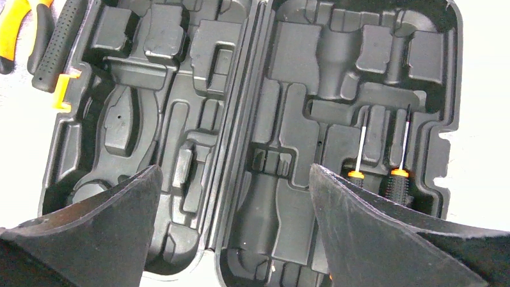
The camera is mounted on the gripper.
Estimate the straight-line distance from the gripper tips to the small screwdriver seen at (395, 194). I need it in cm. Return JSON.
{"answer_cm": 12.2}
